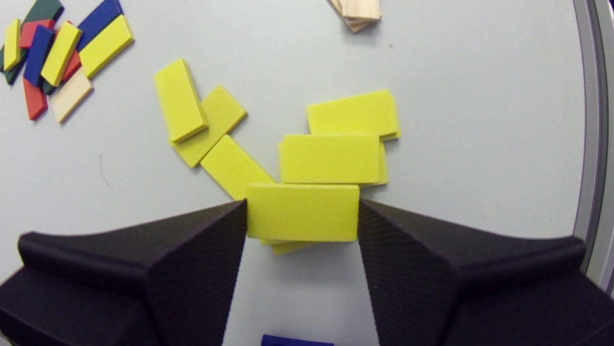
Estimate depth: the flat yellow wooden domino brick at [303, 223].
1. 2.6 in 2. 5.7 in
2.
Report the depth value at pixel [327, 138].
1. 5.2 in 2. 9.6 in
1.
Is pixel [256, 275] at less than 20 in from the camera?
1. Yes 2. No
1.
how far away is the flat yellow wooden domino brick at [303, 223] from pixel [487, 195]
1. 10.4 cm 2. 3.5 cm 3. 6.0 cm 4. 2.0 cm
1.
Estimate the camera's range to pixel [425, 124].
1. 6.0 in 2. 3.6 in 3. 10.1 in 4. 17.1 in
1.
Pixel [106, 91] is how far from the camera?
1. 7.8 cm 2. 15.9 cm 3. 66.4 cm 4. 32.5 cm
2.
